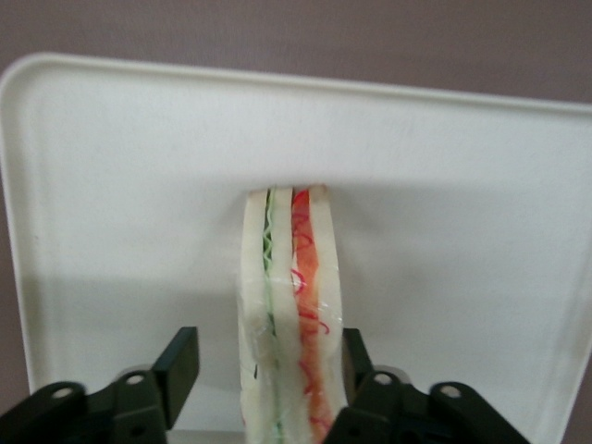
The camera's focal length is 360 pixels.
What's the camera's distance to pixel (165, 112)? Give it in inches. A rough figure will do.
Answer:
~8 in
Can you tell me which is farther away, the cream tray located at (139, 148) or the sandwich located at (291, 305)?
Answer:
the cream tray
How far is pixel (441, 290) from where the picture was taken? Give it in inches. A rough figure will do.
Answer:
~9 in
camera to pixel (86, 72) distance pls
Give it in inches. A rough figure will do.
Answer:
~8 in
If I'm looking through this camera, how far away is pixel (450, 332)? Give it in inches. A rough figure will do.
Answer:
~10 in
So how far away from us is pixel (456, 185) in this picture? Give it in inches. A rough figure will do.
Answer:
~9 in
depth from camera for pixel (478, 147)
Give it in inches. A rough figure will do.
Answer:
~8 in
